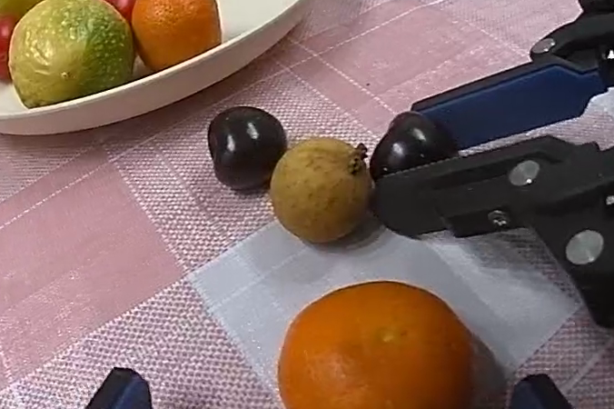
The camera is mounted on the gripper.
Looking at the tan round fruit at (320, 180), how wide is it? I need it in centimetres.
3 cm
Let me know the depth of the small orange at (375, 369). I need it in centimetres.
10 cm
